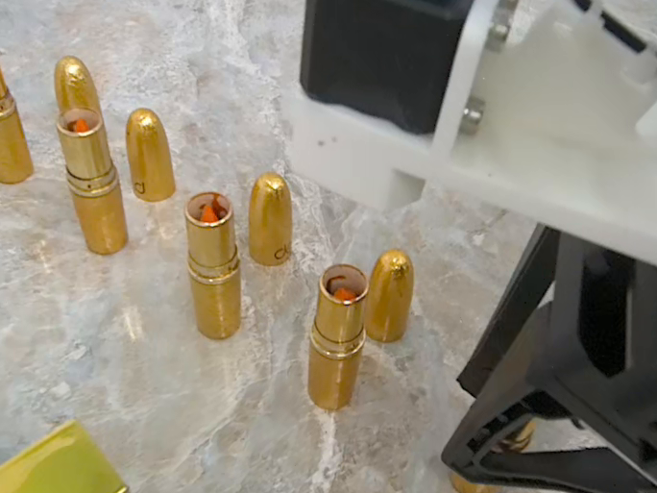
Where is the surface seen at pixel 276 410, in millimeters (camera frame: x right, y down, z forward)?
(-19, 60, 244)

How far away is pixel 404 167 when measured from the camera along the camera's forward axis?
134 millimetres

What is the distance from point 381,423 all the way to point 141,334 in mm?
102

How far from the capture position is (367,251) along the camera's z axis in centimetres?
30.4

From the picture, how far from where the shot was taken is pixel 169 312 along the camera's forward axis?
27.2cm

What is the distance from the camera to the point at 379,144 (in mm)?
133

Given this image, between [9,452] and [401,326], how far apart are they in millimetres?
151

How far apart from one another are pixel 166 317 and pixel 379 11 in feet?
0.600

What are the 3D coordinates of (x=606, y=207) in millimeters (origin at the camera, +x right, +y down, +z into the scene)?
(54, -7, 122)

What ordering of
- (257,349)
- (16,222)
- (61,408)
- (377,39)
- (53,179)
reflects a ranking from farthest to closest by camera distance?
(53,179) > (16,222) > (257,349) > (61,408) > (377,39)

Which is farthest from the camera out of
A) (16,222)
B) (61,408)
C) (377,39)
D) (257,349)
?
(16,222)

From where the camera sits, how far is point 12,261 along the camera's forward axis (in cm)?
28.5

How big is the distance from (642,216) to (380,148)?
53 millimetres

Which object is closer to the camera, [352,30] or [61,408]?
[352,30]

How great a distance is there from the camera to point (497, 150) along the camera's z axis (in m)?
0.131

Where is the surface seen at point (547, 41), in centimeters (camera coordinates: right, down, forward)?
(4.3, -3.7, 12.6)

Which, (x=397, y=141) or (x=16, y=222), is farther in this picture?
(x=16, y=222)

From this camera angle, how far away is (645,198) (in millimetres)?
123

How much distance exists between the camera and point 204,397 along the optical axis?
247 millimetres

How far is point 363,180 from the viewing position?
141 millimetres

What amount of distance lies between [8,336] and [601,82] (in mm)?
231

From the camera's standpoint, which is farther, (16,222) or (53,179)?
(53,179)

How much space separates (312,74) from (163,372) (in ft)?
0.515
